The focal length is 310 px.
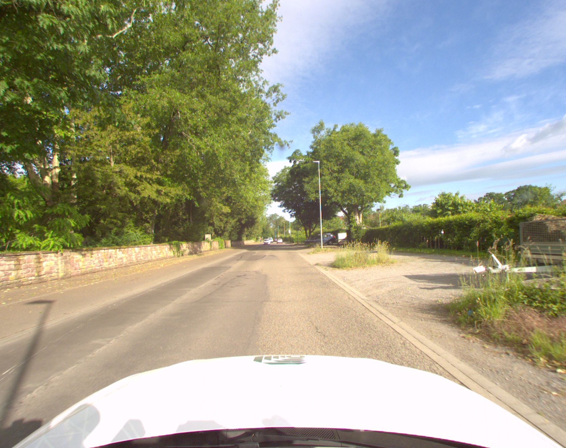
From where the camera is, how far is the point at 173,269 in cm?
1568

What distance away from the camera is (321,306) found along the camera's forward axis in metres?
6.92

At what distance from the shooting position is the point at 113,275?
13752mm

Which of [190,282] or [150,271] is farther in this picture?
[150,271]

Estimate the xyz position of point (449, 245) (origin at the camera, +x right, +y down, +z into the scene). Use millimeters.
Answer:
(9903, 1285, 18949)

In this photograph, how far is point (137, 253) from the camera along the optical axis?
1990 centimetres

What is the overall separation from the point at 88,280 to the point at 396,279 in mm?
11366

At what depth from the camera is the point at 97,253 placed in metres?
15.4

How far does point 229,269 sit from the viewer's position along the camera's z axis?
621 inches

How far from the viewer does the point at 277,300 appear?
755cm

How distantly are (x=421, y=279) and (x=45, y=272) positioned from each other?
44.4 feet

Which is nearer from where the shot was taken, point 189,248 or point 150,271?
point 150,271

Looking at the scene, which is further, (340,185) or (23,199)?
(340,185)

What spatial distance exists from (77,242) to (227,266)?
718 cm

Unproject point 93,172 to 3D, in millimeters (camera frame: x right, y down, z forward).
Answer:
(-12491, -3343, 20475)

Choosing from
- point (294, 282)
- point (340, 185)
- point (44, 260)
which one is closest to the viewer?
point (294, 282)

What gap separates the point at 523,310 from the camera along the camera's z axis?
4.47 metres

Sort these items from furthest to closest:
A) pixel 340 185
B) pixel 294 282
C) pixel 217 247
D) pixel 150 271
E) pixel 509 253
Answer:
pixel 217 247 > pixel 340 185 > pixel 150 271 > pixel 294 282 > pixel 509 253

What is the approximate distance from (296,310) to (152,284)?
20.1 ft

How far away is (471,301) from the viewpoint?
18.2 feet

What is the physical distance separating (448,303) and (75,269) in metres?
14.6

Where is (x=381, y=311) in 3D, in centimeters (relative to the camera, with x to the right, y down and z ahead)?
(196, 173, 626)

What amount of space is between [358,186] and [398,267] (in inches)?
750
